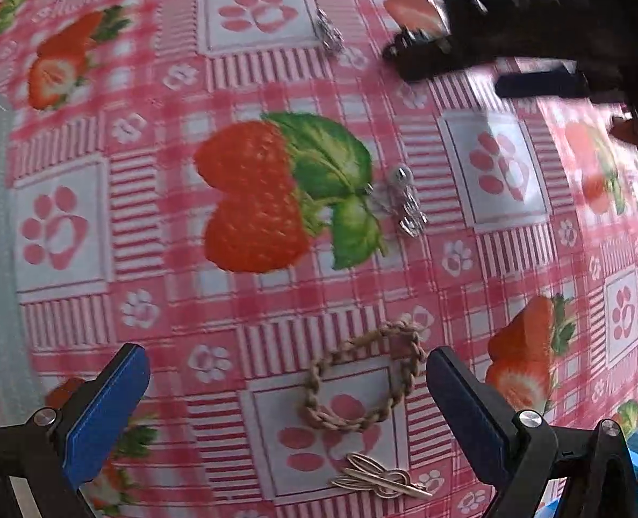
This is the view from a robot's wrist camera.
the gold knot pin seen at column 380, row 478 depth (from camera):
151 mm.
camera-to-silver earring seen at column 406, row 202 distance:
172 mm.
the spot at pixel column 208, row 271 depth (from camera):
155 mm.
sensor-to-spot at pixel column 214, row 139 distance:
162 mm.
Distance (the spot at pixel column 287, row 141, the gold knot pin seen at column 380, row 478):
188 mm.
